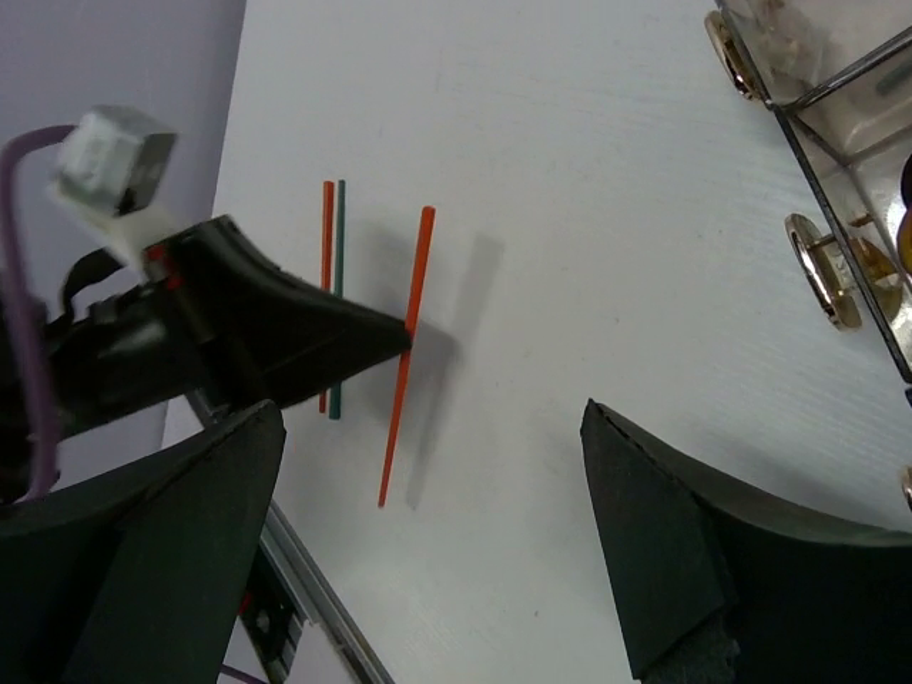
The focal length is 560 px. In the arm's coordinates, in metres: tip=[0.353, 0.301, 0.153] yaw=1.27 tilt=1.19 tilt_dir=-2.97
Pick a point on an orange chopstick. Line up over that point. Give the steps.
Orange chopstick: pixel (391, 449)
Where the gripper would land: (675, 409)
Error right in the image ≈ -0.202 m
Error up in the image ≈ -0.031 m
Image right, in the arm's axes = (cos(yaw), sin(yaw)) = (cos(1.27), sin(1.27)) = (0.296, 0.955)
Image up, in the arm's axes = (-sin(yaw), cos(yaw)) = (-0.955, 0.296)
Move = error right * image right + error up * image up = -0.202 * (0.296, 0.955) + (-0.031) * (-0.955, 0.296) = (-0.030, -0.202) m
Target = tip + move = (0.353, 0.301) + (-0.030, -0.202) = (0.323, 0.099) m
Distance to move = sqrt((-0.030)^2 + (-0.202)^2) = 0.204 m
Already lined up (within 0.02 m)? 0.204 >= 0.02, so no
